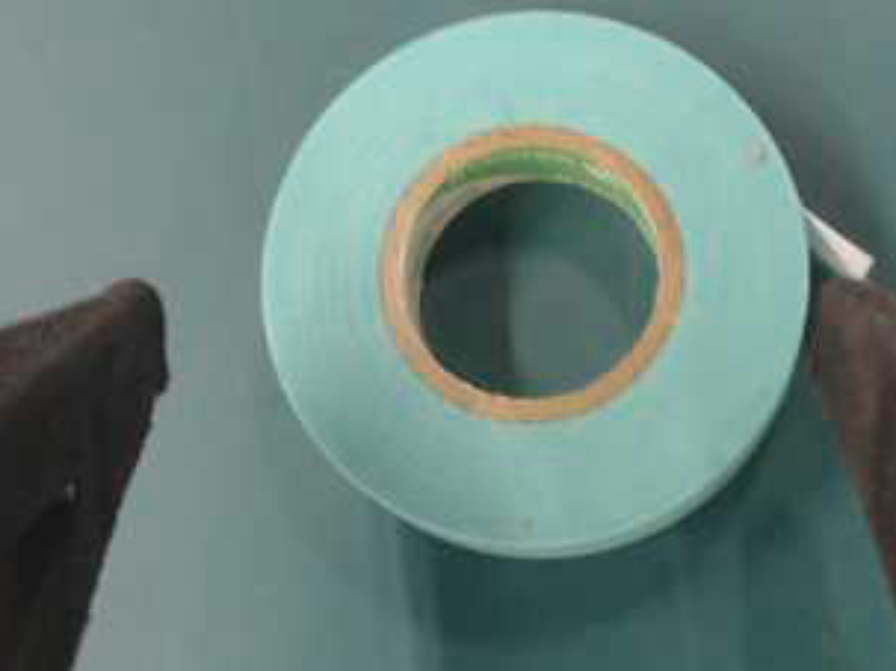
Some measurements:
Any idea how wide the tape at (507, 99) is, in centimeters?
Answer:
About 5.3 centimeters.
